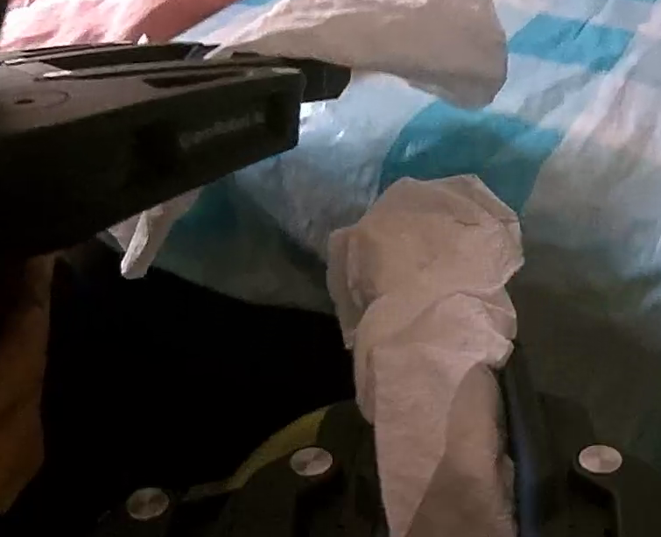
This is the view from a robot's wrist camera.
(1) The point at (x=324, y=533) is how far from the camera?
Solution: 0.073 m.
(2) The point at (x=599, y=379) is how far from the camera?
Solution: 0.174 m.
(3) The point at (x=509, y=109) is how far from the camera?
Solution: 0.195 m.
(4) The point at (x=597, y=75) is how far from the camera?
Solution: 0.204 m.
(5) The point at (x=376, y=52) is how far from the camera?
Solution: 0.142 m.
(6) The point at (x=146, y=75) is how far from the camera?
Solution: 0.100 m.
